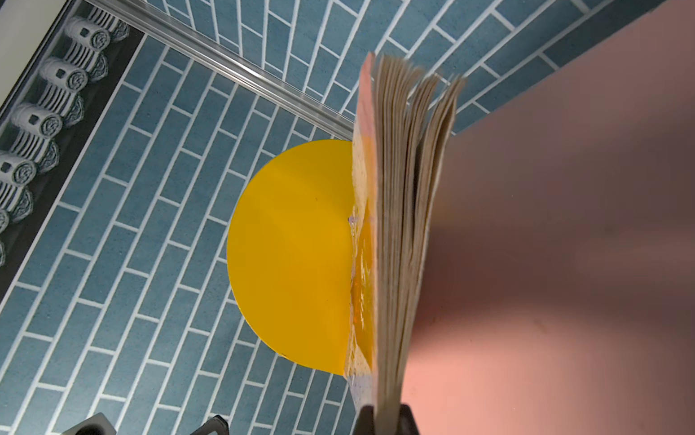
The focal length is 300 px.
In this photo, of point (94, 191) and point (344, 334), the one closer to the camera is point (344, 334).
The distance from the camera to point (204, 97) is 627 millimetres.
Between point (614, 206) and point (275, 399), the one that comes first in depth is point (614, 206).
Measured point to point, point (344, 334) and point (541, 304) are 188 millimetres apart.
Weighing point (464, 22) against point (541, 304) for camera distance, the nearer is point (541, 304).
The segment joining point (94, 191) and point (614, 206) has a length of 679 millimetres.
